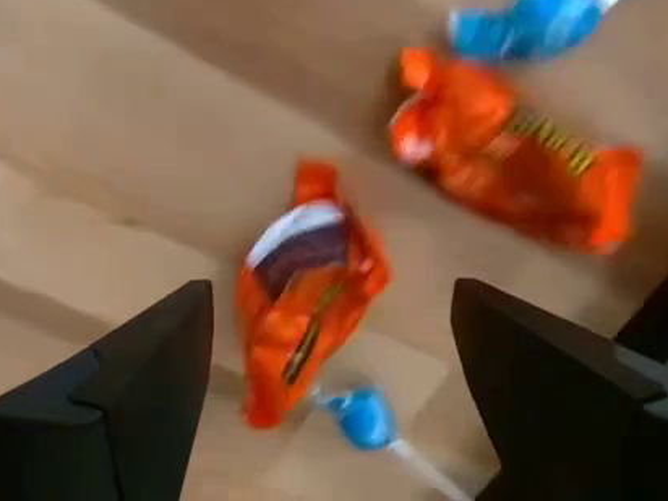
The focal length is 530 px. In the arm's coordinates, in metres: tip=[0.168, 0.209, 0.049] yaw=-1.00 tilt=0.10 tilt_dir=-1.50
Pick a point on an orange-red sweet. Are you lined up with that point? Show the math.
Orange-red sweet: pixel (305, 307)
Where the gripper would land: (318, 222)
Error right in the image ≈ -0.004 m
Error up in the image ≈ -0.021 m
Image right, in the arm's axes = (cos(yaw), sin(yaw)) = (cos(-1.00), sin(-1.00)) = (0.540, -0.841)
Image up, in the arm's axes = (-sin(yaw), cos(yaw)) = (0.841, 0.540)
Move = error right · image right + error up · image up = -0.004 · (0.540, -0.841) + (-0.021) · (0.841, 0.540) = (-0.020, -0.008) m
New position = tip + move = (0.168, 0.209) + (-0.020, -0.008) = (0.148, 0.201) m
Length of the move = √((-0.020)² + (-0.008)²) = 0.022 m
Lined up (within 0.02 m)? 0.022 ≥ 0.02, so no
